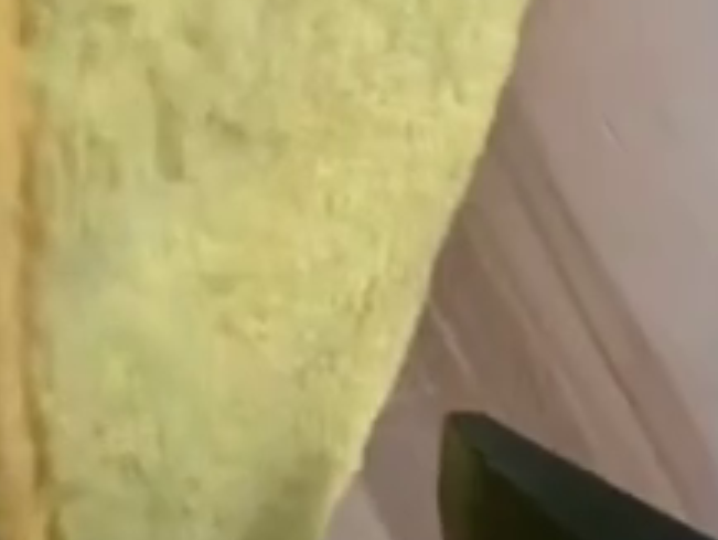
(1) When you look at this photo, can you tell me which of the two, pixel <120, 180> or pixel <650, 316>, is positioned farther away from the camera that took it?
Solution: pixel <650, 316>
(2) How far is pixel <673, 266> from where the picture was taken? Report lengths in cm. Just the number.
Solution: 18.5
(3) Checking: how far is pixel <104, 435> from my camera right now? Report lengths in cm. Just the number.
Solution: 6.8
